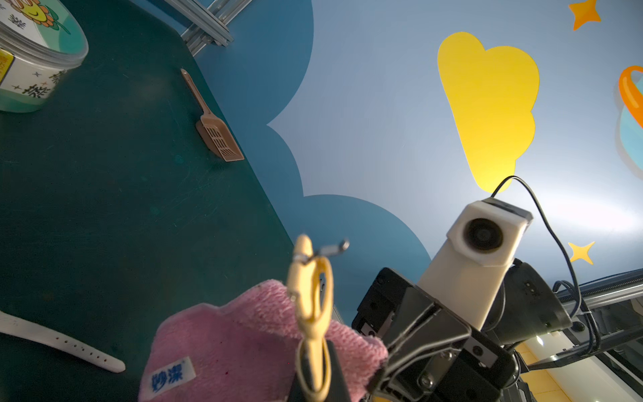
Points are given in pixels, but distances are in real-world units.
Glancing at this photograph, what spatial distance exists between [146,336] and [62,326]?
70mm

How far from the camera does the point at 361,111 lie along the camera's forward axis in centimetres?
56.6

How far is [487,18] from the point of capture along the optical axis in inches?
18.35

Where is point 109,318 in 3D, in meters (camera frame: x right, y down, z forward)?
(-0.206, 0.091, 0.221)

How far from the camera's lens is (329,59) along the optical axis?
21.56 inches

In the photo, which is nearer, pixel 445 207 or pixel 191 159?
pixel 191 159

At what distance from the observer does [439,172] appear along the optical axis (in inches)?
22.34

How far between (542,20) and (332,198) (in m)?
0.550

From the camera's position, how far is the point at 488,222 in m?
0.144

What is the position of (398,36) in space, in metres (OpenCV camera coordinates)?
(0.183, -0.386, 0.506)

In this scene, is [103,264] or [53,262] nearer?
[53,262]

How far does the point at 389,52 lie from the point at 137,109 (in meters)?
0.518

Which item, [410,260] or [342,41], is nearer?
[342,41]

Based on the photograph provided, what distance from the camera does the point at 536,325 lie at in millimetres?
197

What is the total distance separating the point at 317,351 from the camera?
0.080 m

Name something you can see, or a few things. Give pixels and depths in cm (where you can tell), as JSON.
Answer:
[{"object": "strap", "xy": [309, 302], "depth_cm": 7.8}, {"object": "cloth", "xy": [244, 341]}]

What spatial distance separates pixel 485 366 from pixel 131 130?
47.1cm

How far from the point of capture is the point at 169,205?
0.333 m
